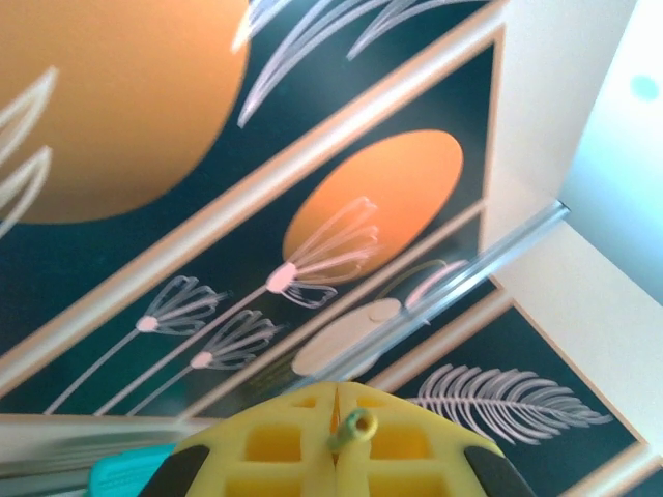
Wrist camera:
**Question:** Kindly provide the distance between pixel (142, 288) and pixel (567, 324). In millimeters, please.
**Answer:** 779 millimeters.

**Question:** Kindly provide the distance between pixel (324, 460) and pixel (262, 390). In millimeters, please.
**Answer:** 782 millimeters.

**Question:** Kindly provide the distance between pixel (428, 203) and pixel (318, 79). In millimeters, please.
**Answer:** 301 millimeters.

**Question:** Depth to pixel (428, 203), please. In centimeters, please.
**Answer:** 56.6 centimeters.

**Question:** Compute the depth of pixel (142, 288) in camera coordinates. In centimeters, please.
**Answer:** 38.3 centimeters.

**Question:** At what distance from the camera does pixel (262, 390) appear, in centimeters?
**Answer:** 79.5 centimeters.

